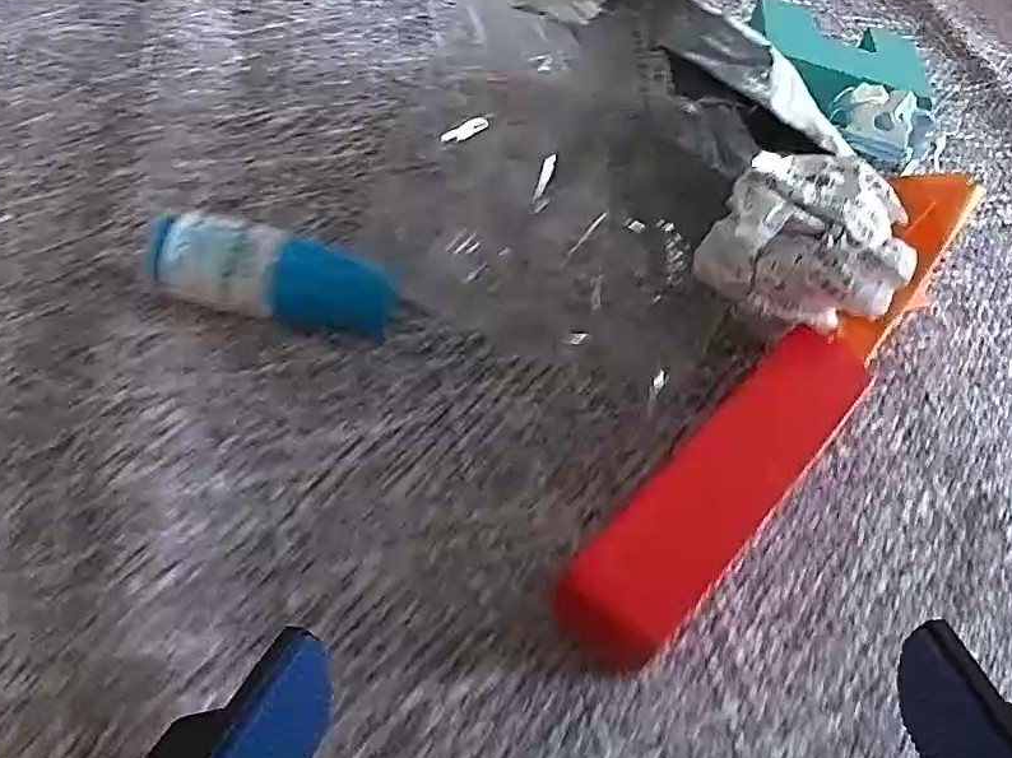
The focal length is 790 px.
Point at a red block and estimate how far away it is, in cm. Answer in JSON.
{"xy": [658, 558], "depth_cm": 12.8}
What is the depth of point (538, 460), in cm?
15.5
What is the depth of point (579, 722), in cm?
13.0
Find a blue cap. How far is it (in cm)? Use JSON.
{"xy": [318, 282], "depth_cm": 14.9}
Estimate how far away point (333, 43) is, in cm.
20.9
